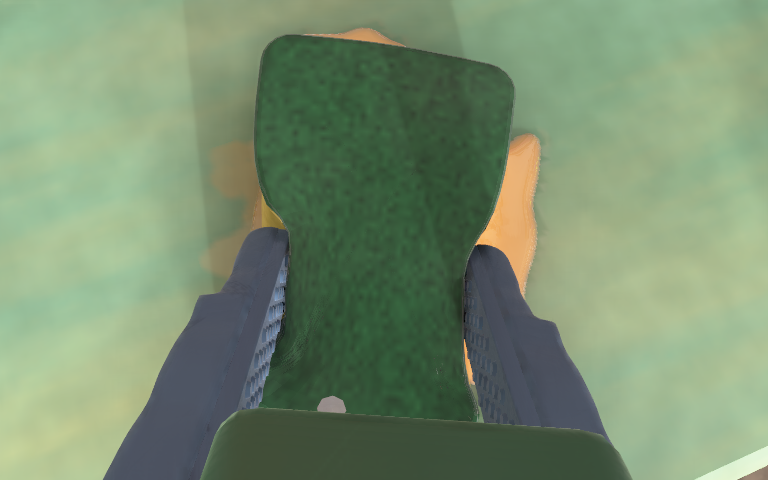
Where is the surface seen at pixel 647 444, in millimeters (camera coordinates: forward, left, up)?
(172, -71, -55)

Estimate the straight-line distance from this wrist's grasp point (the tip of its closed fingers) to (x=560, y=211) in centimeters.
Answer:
6.0

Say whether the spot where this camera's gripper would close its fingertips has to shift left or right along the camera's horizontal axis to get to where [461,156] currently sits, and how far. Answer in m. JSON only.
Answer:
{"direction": "right", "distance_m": 0.021}

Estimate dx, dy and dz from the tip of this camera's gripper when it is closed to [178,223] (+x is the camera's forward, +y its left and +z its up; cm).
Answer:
(1.4, 5.6, 1.1)

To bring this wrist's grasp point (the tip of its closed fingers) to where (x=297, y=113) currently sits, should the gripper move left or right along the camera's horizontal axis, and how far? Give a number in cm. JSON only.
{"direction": "left", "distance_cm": 1.9}

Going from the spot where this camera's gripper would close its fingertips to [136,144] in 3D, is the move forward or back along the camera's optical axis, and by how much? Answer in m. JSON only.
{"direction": "forward", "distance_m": 0.020}

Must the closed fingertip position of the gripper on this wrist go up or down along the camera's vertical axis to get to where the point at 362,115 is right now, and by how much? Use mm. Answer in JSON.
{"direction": "up", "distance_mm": 37}

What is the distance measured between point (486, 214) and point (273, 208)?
5.2 centimetres

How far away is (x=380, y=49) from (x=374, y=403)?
3.44 inches

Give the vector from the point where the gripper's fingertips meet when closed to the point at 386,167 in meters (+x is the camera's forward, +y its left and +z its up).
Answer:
(-0.013, -0.003, 0.024)

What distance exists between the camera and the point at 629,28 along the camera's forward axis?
210 millimetres

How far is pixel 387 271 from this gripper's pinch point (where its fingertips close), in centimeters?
2.0

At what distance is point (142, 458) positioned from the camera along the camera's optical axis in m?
0.09

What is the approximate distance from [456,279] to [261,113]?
62 mm

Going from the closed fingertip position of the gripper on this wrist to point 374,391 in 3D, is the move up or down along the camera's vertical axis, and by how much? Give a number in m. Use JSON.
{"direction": "down", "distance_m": 0.027}

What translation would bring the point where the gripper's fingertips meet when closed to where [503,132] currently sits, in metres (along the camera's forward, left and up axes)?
(-0.007, -0.032, 0.034)

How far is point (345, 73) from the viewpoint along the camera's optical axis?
16.1 cm

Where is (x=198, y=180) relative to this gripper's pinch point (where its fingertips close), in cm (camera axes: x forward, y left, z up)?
(1.8, 5.2, 2.4)

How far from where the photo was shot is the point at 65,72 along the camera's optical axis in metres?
0.19

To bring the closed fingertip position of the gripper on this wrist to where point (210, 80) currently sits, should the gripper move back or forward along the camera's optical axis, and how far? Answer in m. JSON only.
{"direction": "forward", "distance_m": 0.027}
